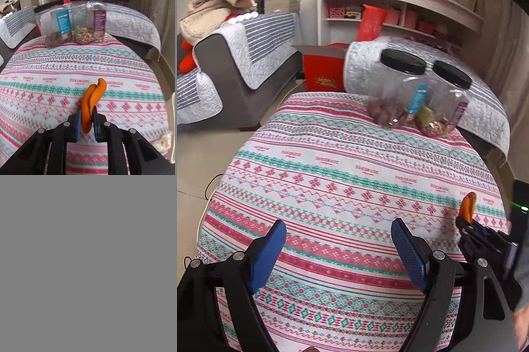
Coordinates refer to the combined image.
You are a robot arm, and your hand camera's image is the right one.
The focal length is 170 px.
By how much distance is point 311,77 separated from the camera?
0.697m

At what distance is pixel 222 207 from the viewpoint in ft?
0.705

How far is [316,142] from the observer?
0.304 meters

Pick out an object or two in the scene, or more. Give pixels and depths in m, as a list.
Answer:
- grey sofa [234, 68]: 0.381 m
- tablecloth [328, 176]: 0.269 m

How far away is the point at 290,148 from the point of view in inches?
11.72

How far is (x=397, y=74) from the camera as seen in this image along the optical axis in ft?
0.805

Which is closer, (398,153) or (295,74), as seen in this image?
(398,153)

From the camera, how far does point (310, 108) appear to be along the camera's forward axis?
359mm

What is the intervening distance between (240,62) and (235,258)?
0.655m

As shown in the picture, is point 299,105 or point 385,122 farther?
point 299,105

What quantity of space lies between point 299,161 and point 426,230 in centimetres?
24.2

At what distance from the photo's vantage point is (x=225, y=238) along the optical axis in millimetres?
189

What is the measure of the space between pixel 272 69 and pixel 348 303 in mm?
904

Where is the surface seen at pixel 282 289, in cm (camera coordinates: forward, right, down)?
(16.9, -8.9, 15.1)

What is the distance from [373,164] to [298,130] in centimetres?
17.0

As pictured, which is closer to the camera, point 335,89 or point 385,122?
point 385,122

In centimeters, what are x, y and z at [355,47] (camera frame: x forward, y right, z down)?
(38.1, 1.7, -37.4)

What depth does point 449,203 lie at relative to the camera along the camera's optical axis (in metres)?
0.264
